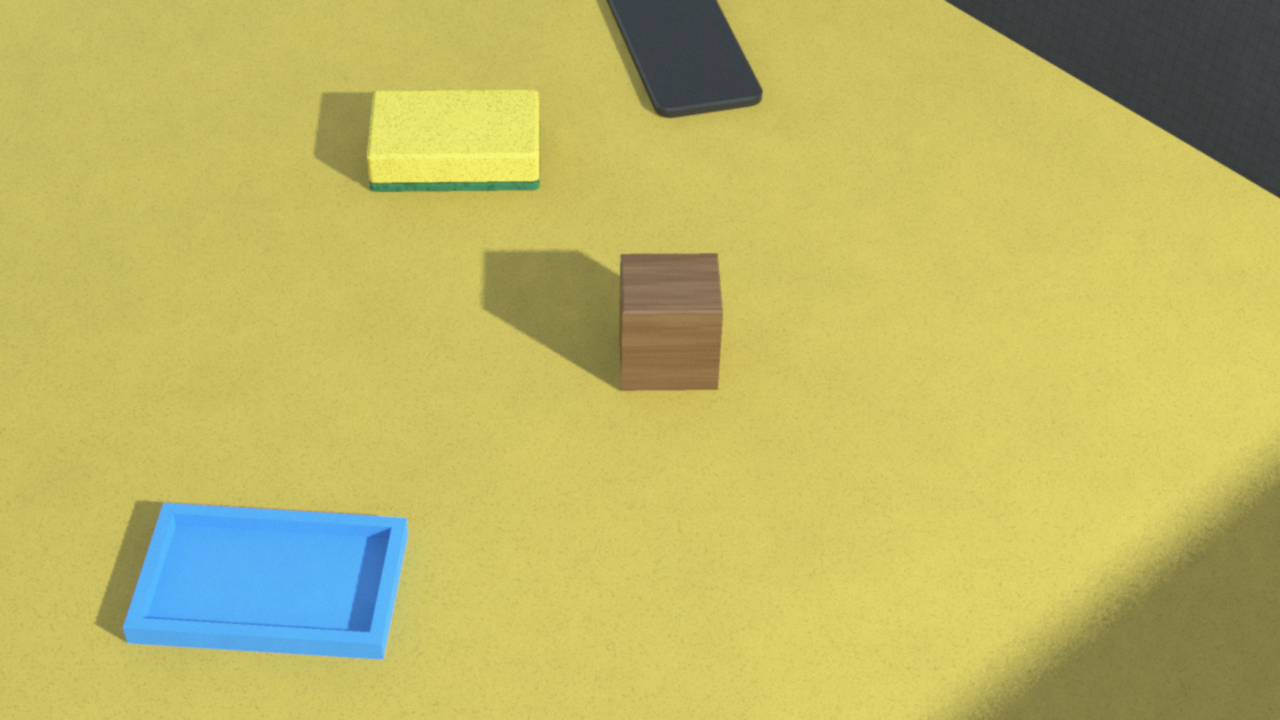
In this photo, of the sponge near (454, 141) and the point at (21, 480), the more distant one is the sponge near (454, 141).
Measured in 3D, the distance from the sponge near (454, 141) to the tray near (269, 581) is 12.3 in.
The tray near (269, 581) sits 34.7 in from the camera.
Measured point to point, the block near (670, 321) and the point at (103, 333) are 12.1 in apart.
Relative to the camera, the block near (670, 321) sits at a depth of 37.1 in.
